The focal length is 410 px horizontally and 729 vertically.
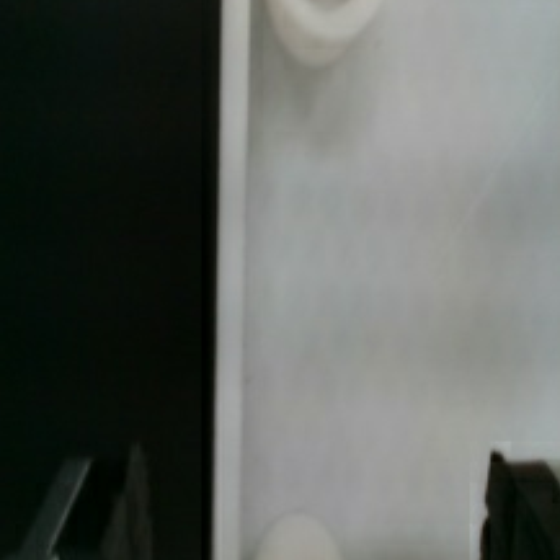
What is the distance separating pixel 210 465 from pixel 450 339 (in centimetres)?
8.4

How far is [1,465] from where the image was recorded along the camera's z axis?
131 millimetres

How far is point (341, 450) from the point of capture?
0.14 metres

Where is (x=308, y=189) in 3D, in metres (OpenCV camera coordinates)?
(0.009, -0.016, 0.129)

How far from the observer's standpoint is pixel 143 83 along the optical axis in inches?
4.85

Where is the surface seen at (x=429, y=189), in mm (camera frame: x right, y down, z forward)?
(49, -17, 132)

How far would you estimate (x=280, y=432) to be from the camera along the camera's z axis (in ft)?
0.44

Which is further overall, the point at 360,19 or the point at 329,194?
the point at 329,194

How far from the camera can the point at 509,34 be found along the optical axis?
0.424 feet

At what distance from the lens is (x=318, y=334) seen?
13.3 cm

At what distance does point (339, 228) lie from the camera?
0.13 metres

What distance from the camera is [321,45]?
0.367 ft

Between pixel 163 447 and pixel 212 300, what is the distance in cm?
3.1

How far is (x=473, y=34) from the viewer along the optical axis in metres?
0.13

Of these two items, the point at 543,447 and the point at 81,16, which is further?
the point at 543,447

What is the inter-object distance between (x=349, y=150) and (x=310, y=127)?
1.3cm

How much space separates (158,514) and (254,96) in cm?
8.2

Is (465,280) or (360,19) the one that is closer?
(360,19)

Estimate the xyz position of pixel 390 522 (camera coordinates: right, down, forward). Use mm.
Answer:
(38, 47, 140)

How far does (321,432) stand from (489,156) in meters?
0.07

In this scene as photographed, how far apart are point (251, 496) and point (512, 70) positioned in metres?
0.12
